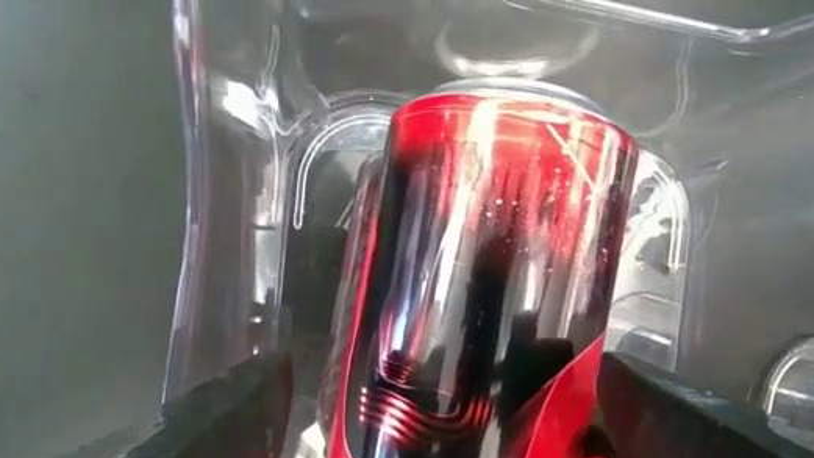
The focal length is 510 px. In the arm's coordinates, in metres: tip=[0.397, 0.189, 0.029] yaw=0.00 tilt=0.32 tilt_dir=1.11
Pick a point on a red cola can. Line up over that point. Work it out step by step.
Red cola can: pixel (489, 213)
Spot straight below the gripper: (445, 371)
Error right in the picture ≈ 0.001 m
Error up in the picture ≈ 0.032 m
Picture right, in the arm's axes = (cos(yaw), sin(yaw)) = (cos(0.00), sin(0.00)) = (1.000, 0.000)
Picture up, in the arm's axes = (-sin(yaw), cos(yaw)) = (0.000, 1.000)
Move = error right * picture right + error up * picture up = 0.001 * (1.000, 0.000) + 0.032 * (0.000, 1.000) = (0.001, 0.032) m
New position = tip + move = (0.397, 0.189) + (0.001, 0.032) = (0.398, 0.221) m
Distance to move = sqrt(0.001^2 + 0.032^2) = 0.032 m
Lined up before moving (within 0.02 m)? 0.032 >= 0.02, so no
